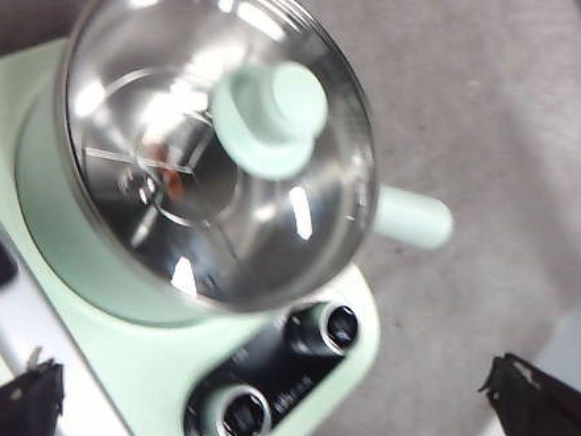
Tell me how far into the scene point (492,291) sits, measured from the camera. 560 mm.
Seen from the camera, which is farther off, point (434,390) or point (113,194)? Point (434,390).
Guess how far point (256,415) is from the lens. 313 mm.
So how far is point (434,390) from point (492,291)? 122 mm.
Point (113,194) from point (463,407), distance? 389 mm.
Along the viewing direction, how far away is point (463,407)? 505 mm.
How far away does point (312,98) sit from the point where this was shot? 234 mm.
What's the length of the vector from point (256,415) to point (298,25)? 201 mm.
